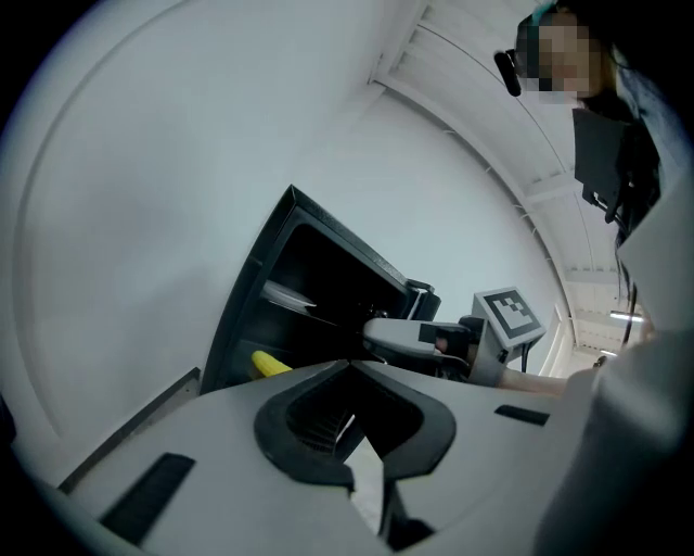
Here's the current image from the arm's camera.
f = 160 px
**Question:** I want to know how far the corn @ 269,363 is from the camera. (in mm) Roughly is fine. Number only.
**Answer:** 372

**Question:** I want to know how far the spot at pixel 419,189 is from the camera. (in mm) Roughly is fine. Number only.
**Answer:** 1053

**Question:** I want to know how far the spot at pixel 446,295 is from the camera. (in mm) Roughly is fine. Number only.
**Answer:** 1121

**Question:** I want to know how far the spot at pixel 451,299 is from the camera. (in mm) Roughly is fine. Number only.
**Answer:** 1132

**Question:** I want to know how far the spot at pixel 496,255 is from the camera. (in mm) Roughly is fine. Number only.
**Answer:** 1237

